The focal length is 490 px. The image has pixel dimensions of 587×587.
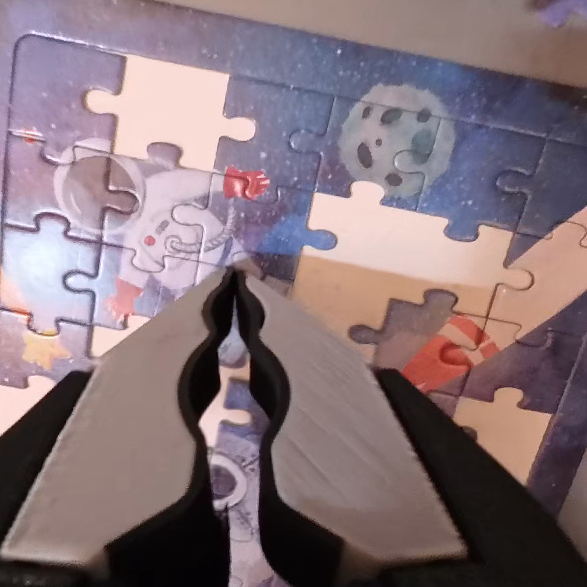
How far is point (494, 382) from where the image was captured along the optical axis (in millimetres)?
168

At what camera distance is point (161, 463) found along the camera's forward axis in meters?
0.073

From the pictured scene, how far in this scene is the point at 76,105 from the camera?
0.469 ft

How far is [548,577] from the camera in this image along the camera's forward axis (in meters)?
0.063

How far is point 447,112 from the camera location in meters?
0.152

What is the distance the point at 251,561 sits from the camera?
0.174m

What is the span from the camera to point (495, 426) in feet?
0.561

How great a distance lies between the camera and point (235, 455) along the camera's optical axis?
16.7 centimetres

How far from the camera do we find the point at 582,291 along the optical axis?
0.539 feet

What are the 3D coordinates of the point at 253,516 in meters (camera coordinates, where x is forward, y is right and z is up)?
(0.171, -0.015, -0.081)

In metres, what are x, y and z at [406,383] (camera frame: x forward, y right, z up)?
(0.095, 0.021, -0.017)
